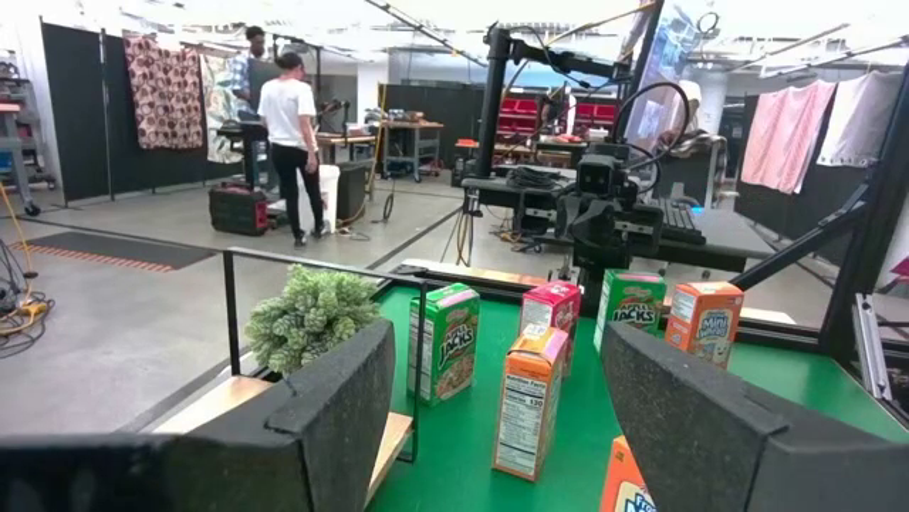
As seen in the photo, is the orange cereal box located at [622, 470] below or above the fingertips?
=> Below
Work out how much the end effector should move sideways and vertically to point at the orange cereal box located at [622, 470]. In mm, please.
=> Right by 93 millimeters; down by 167 millimeters
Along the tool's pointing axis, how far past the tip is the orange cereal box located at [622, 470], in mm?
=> Around 129 millimeters
